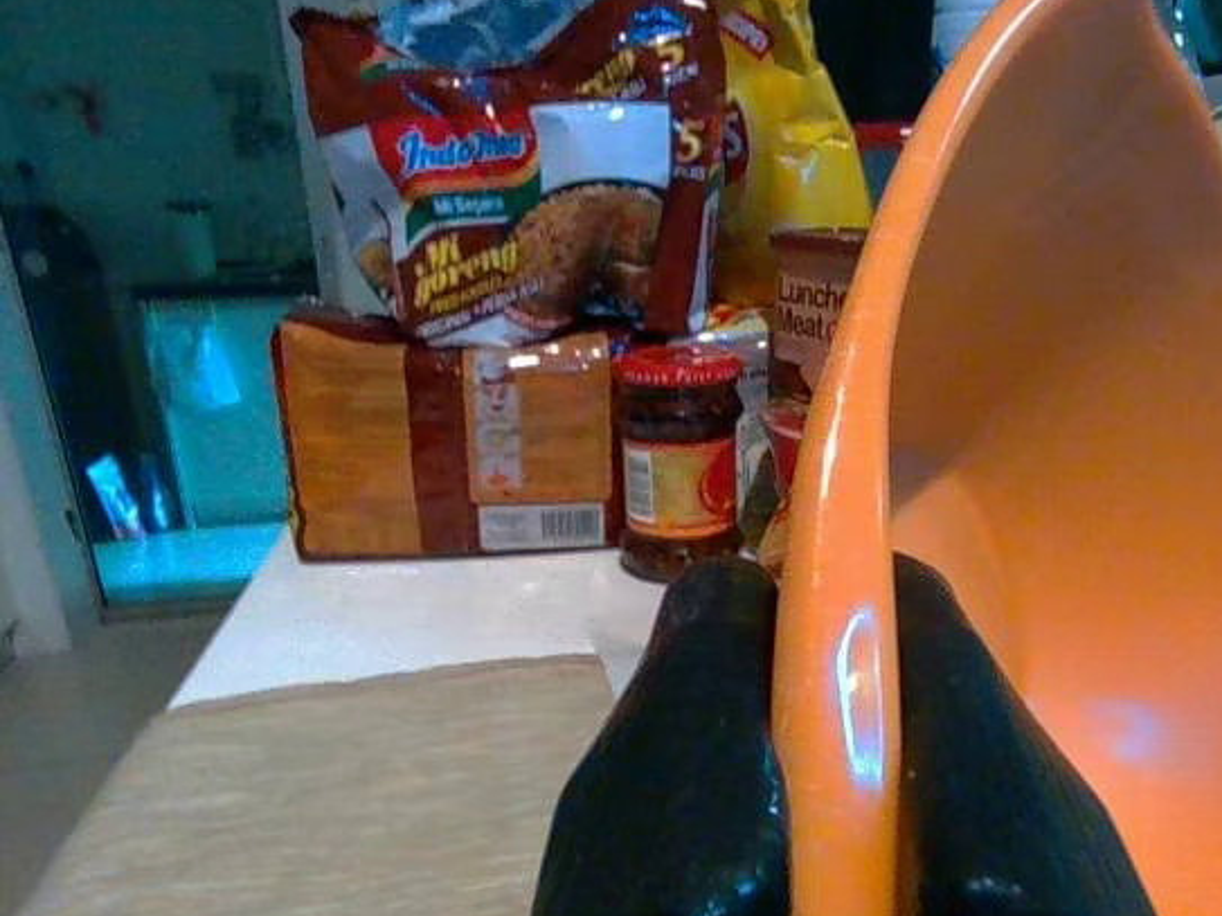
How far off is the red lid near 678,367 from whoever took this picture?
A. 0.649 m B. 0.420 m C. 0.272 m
B
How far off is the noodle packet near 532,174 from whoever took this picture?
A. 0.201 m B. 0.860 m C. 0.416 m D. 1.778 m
C
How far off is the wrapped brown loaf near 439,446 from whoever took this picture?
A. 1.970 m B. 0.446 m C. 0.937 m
B
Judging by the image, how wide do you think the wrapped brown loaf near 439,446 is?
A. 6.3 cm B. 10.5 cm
B
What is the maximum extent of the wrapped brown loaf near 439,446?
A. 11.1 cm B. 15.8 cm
B
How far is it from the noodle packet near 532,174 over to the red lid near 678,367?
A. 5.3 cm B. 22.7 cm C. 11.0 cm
C
